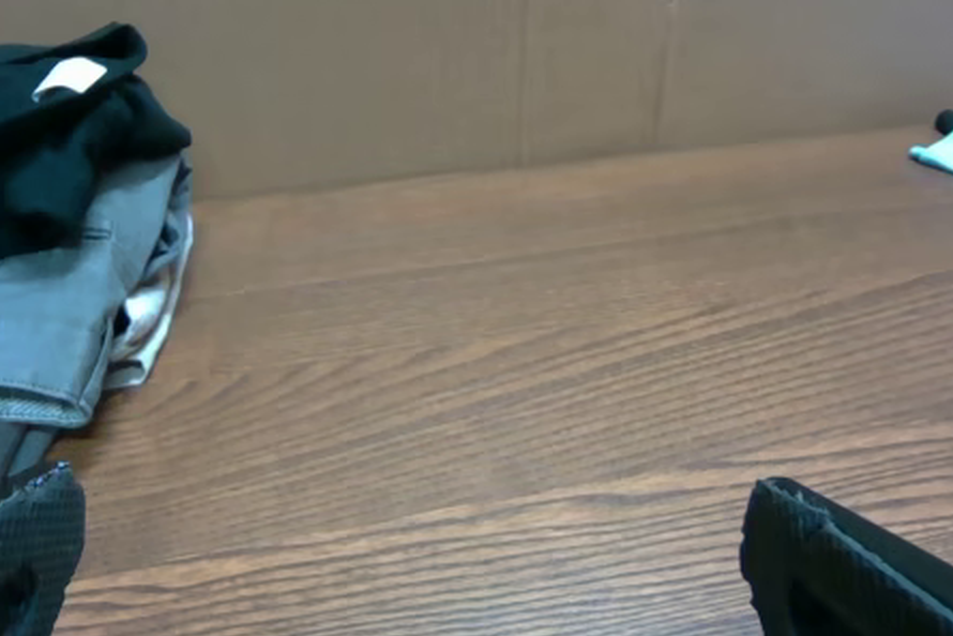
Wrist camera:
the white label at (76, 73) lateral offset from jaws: Left 178mm
